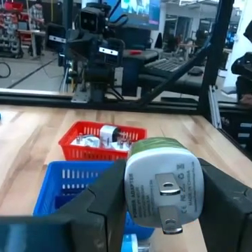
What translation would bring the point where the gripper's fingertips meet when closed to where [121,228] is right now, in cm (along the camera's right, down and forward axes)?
(-1.9, 1.8, -2.6)

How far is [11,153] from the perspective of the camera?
0.462m

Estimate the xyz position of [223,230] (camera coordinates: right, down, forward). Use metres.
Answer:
(0.031, 0.034, 0.071)

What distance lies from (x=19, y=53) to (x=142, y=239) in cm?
502.9

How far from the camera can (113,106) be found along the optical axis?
738mm

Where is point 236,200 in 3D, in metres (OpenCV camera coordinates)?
(0.032, 0.022, 0.064)

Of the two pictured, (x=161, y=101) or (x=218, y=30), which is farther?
(x=161, y=101)

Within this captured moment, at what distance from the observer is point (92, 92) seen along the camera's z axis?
72.5cm

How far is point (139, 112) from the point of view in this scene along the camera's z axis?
748 millimetres

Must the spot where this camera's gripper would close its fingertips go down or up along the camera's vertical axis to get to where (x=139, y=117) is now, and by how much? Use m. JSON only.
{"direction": "up", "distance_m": 0.045}

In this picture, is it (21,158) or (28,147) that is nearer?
(21,158)

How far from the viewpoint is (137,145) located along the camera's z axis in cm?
10.0

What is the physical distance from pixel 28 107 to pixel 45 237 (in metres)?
0.722

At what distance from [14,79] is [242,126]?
3532 mm

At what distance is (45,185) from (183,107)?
1.969 feet

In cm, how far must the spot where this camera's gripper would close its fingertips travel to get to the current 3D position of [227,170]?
41.0

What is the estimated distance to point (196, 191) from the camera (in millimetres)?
84

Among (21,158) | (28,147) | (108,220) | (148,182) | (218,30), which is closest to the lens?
(108,220)

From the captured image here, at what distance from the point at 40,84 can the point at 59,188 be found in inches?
133.80

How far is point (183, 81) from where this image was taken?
0.999 m

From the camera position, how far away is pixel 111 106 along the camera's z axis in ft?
2.419

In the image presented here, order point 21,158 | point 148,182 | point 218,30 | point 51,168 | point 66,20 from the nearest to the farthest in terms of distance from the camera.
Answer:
point 148,182 < point 51,168 < point 21,158 < point 218,30 < point 66,20

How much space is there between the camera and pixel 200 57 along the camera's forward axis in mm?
711

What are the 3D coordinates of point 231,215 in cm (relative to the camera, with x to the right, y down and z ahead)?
(3.2, 2.7, 6.5)

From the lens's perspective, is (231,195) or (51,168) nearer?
(231,195)

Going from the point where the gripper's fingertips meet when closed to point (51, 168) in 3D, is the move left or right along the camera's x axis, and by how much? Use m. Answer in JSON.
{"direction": "left", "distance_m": 0.122}

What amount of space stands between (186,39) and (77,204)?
473.9 centimetres
